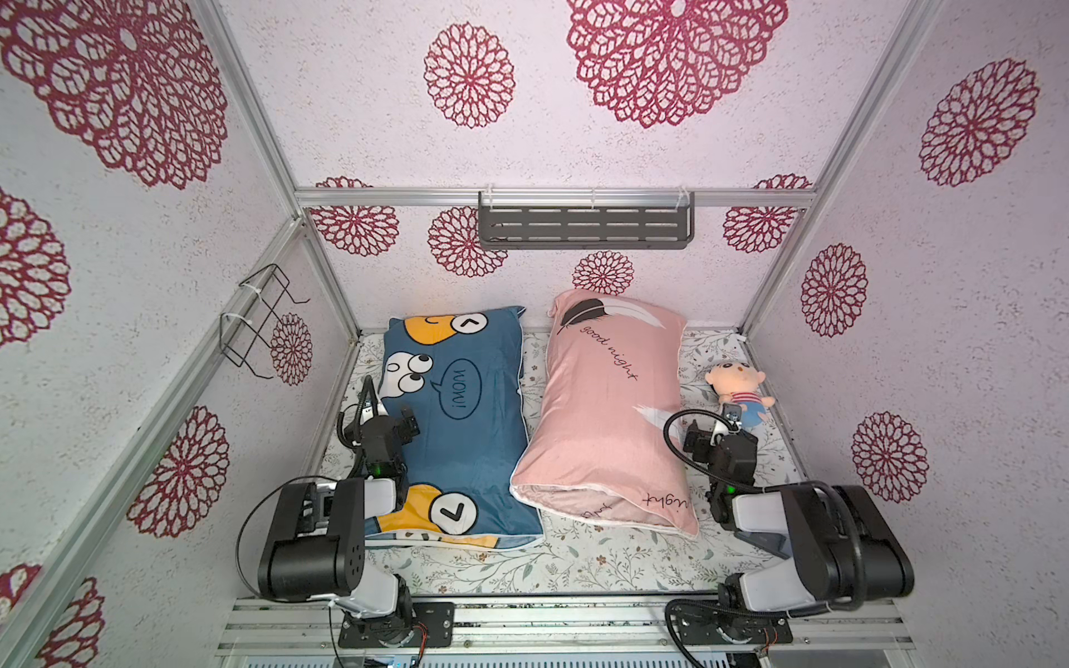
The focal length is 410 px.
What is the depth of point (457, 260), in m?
1.107
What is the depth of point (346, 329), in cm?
123.8
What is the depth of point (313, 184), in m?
0.936
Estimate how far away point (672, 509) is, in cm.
82.7
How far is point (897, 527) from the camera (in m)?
0.779
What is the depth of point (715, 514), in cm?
72.5
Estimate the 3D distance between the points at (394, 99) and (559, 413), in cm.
71.4
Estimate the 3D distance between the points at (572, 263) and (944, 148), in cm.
72.2
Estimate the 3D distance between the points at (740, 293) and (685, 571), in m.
0.780
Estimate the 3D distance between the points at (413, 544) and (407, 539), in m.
0.026
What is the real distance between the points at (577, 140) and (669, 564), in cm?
89.2
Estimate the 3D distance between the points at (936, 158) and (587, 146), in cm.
60.4
